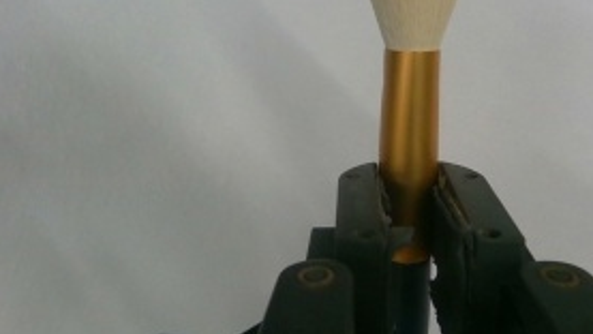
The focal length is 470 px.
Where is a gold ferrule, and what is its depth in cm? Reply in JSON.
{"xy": [407, 138], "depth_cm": 9.0}
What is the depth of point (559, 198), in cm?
16.9
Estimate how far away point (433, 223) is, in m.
0.094
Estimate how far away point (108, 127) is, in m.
0.184
